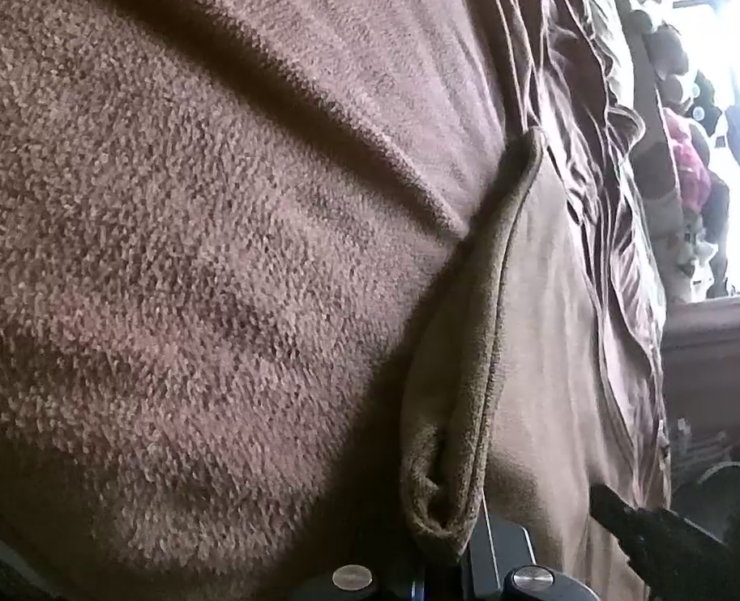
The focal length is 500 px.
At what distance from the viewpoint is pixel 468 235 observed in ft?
0.654

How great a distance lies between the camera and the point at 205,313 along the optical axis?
0.084 m

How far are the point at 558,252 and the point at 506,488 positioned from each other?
167mm

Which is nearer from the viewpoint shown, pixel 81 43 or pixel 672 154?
pixel 81 43

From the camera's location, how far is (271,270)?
0.329ft

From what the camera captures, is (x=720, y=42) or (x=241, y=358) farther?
(x=720, y=42)

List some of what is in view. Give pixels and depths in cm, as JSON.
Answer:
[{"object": "garment", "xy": [456, 370], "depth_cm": 13.1}]

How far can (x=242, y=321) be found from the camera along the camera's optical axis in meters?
0.092

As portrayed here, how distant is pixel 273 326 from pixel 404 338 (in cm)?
5.6

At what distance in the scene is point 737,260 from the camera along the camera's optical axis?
1.938 meters

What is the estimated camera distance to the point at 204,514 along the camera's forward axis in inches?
3.06

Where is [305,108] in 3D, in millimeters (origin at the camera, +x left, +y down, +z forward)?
(16, -46, 114)

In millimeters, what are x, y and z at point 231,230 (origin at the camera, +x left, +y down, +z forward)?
(26, -13, 92)

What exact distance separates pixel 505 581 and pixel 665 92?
5.862 feet

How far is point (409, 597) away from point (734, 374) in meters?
2.022

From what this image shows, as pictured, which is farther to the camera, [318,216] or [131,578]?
[318,216]

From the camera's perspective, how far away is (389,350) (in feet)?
0.451

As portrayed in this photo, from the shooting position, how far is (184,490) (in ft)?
0.247
